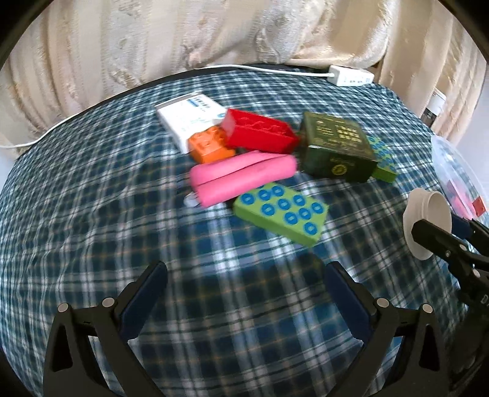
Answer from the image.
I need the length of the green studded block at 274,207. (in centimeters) Maybe 5.7 cm.
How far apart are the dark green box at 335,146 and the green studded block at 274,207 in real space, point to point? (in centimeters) 7.3 cm or so.
